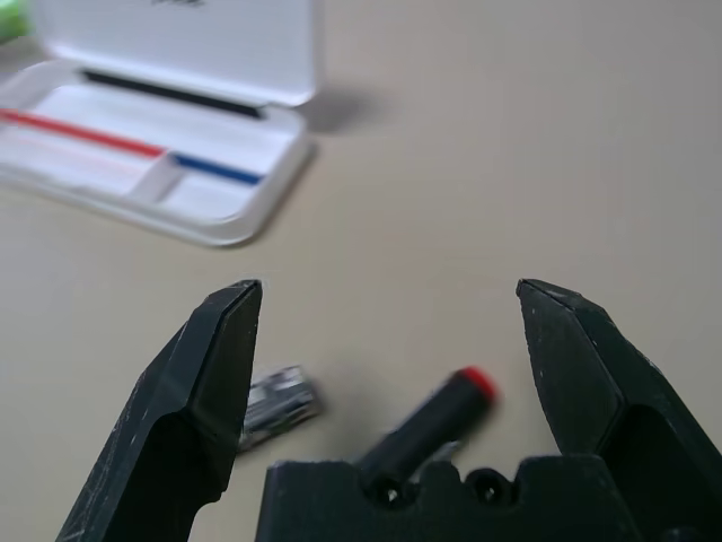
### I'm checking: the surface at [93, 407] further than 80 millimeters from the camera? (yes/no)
yes

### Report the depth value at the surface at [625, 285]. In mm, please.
~176 millimeters

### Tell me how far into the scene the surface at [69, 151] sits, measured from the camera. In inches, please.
~10 inches

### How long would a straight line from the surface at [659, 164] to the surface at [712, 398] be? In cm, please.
~12 centimeters

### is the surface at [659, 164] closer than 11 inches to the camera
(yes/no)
yes

